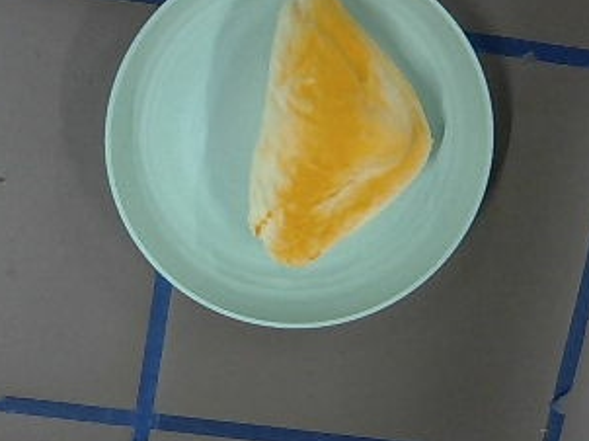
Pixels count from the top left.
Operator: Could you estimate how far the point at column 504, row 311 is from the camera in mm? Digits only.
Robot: 524
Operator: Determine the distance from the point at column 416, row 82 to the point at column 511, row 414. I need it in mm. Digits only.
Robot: 208
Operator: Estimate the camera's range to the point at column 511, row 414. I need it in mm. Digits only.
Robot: 544
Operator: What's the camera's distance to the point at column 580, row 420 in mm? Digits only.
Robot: 549
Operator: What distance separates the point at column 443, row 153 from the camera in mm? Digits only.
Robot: 481
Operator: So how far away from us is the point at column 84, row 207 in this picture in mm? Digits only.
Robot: 485
